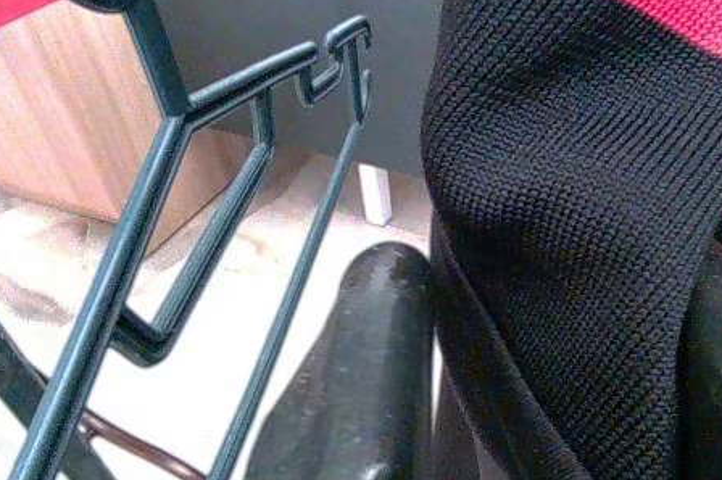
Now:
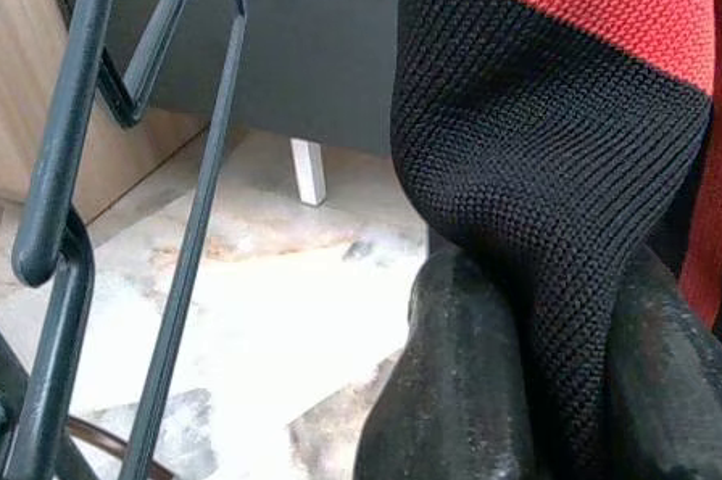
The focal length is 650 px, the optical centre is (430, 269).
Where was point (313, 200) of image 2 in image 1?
[379, 220]
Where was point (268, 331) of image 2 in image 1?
hidden
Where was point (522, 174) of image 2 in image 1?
moved
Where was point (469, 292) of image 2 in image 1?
on the gripper
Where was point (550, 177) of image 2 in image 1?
moved
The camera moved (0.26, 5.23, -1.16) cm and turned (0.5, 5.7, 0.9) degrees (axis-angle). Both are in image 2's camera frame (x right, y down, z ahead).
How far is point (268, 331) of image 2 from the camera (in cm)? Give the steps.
Match in image 1: hidden, so can't triangulate
Estimated depth ≈ 102.5 cm
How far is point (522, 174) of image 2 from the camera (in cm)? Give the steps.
Match in image 1: it moved, so can't triangulate
Estimated depth ≈ 7.3 cm
